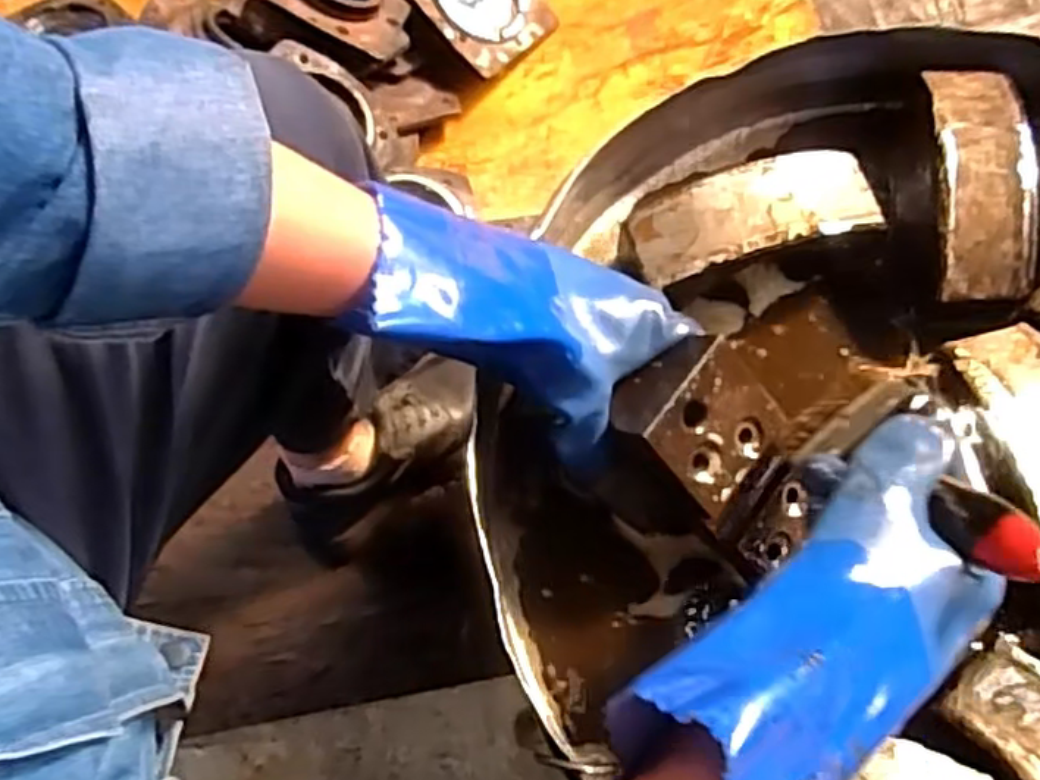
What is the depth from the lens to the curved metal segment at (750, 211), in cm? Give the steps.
Edges: (619, 251), (868, 180)
Physical size parallel to the image plane: about 16.1 cm
Size in the image = sqrt((868 - 619)^2 + (251 - 180)^2) = 259 px
Focal length: about 910 px
Depth = focal length * physical size / size in the image = 910 * 16.1 / 259 = 56.6 cm
